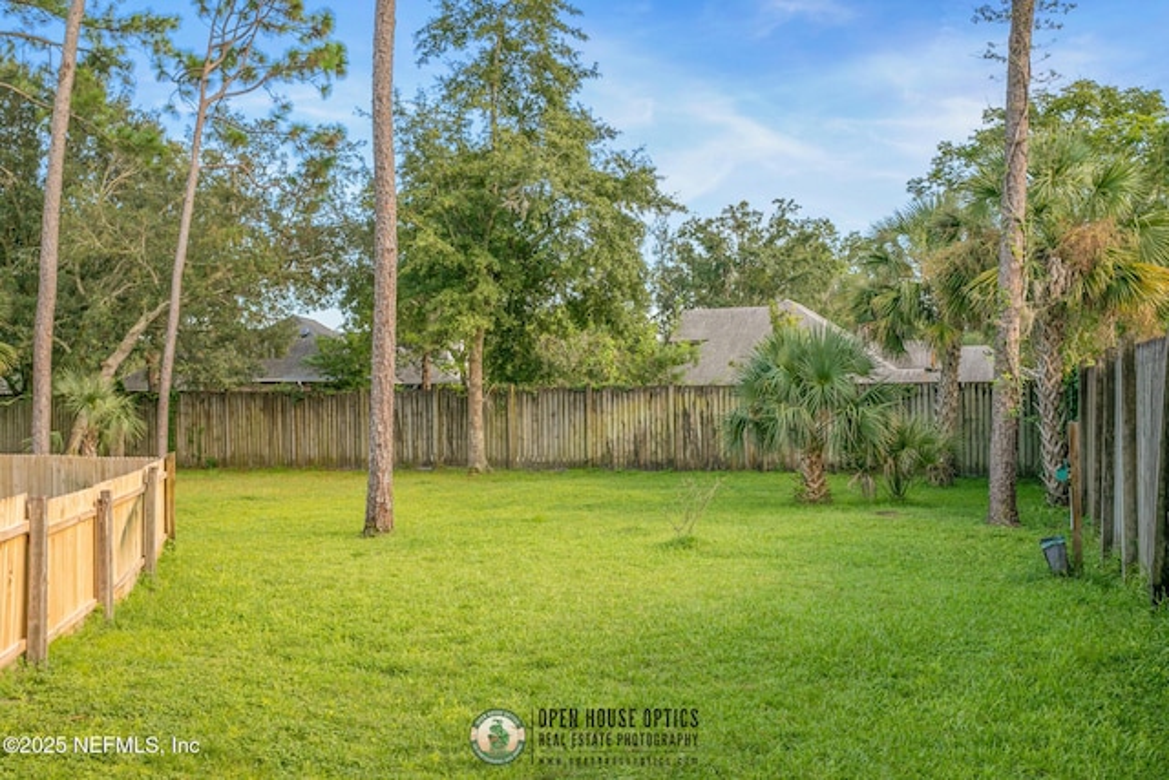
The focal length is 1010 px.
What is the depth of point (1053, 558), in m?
7.676
